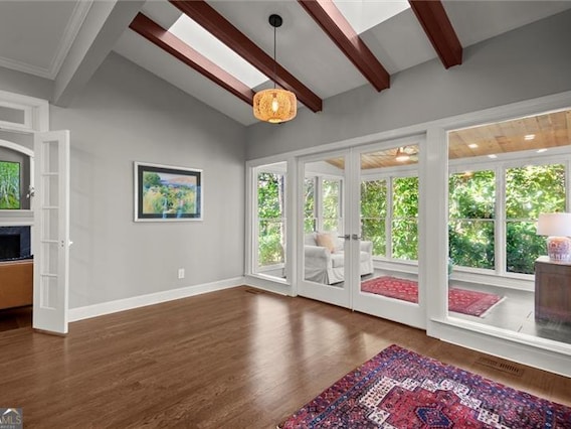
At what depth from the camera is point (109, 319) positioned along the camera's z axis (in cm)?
363

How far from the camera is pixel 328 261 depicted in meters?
4.35

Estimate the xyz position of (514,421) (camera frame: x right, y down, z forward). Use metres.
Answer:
(1.39, 1.26, 1.88)

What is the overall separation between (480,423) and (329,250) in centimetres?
269

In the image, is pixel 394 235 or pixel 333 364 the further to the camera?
pixel 394 235

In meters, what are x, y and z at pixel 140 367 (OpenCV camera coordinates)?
(-1.20, 1.26, 2.50)

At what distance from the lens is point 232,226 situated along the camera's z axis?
207 inches

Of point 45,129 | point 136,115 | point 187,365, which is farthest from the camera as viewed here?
point 136,115

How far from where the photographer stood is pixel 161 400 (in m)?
2.06

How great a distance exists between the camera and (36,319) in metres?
3.31

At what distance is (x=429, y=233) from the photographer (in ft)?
10.4

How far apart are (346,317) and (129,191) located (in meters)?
3.26

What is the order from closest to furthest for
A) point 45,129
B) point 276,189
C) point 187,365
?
1. point 187,365
2. point 45,129
3. point 276,189

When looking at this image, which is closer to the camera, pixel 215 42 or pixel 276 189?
pixel 215 42

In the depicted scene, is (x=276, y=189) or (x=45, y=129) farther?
(x=276, y=189)

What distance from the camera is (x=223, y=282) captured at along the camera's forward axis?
510 centimetres

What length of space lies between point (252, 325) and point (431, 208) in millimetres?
2304

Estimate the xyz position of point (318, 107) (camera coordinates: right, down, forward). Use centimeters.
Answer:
(45, -148, 422)

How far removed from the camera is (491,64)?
2.80 meters

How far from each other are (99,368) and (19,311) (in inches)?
99.6

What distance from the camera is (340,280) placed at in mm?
4319

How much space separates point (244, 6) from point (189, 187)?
2.59 meters

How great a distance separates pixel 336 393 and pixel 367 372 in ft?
1.35
